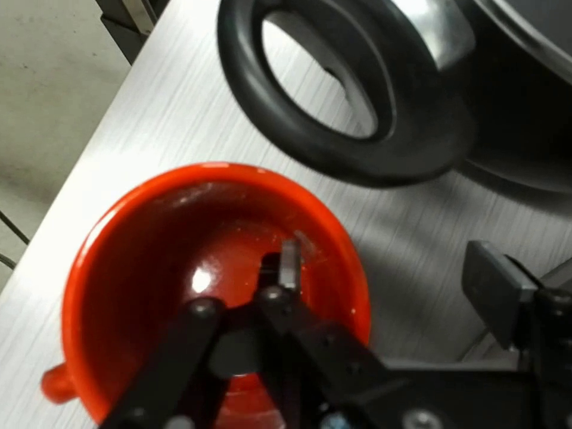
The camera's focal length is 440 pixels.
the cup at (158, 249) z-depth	18 centimeters.
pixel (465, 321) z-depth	21 centimeters.
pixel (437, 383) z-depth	9 centimeters.
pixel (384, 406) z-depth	7 centimeters.
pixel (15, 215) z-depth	112 centimeters.
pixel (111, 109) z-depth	21 centimeters.
